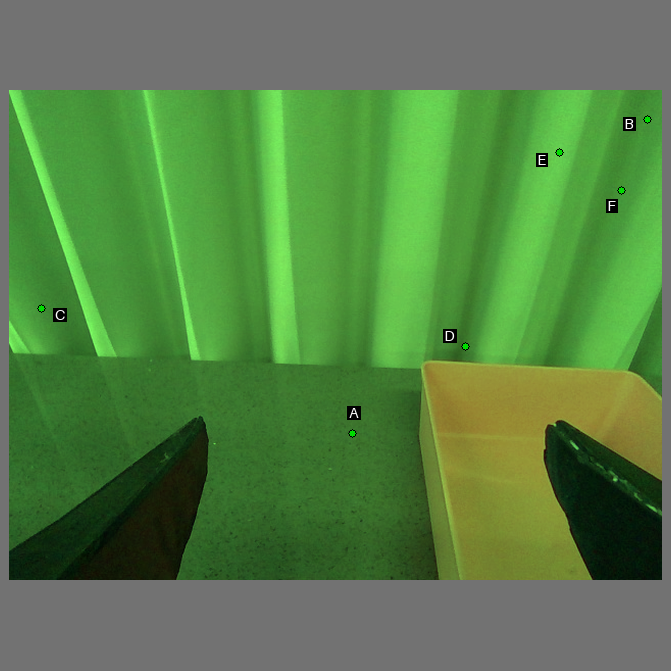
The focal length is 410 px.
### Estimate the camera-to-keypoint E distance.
I'd say 0.475 metres.

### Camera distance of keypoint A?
Somewhere near 0.528 metres.

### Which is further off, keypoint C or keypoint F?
Farther: keypoint C

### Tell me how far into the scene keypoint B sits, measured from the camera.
Somewhere near 0.486 metres.

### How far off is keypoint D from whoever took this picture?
About 0.677 metres from the camera.

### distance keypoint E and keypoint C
It's about 0.796 metres.

